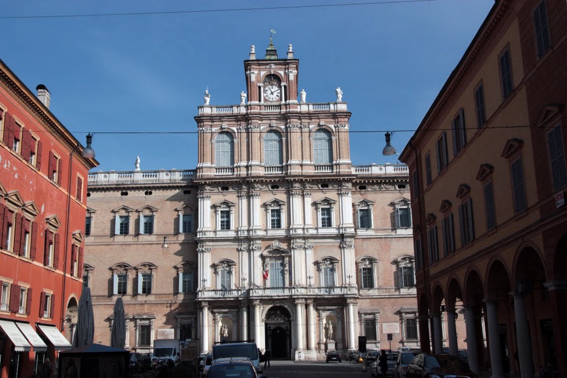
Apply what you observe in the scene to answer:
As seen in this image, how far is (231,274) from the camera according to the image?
57.8 metres

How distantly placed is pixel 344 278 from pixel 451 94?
30.5 metres

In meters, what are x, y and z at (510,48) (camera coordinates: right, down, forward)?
(7.72, -4.79, 21.81)

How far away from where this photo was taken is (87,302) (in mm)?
26828

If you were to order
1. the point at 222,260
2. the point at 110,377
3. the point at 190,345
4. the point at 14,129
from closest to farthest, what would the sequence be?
the point at 110,377, the point at 14,129, the point at 190,345, the point at 222,260

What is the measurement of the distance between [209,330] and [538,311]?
34577mm

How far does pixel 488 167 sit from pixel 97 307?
145 ft

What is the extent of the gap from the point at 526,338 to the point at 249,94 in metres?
43.9

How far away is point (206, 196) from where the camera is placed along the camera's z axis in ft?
193

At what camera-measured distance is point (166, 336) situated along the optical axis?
57.3 meters

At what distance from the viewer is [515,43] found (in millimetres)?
21297

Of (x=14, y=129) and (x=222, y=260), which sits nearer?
(x=14, y=129)

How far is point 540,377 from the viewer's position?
24922 mm

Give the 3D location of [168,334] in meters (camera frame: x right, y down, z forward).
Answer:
(-10.28, 13.03, 57.34)

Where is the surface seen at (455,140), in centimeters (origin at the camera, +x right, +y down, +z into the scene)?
(780, -221, 2909)

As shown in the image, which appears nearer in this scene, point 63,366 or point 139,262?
point 63,366

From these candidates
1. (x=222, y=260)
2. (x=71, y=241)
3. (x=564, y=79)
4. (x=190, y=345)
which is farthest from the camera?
(x=222, y=260)

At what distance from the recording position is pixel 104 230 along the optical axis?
2373 inches

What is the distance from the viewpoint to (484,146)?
24.7 meters

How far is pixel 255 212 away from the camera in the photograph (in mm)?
58438

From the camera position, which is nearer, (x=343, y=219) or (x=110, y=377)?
(x=110, y=377)

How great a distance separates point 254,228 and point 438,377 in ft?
126

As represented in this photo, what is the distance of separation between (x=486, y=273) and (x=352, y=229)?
32.9 meters
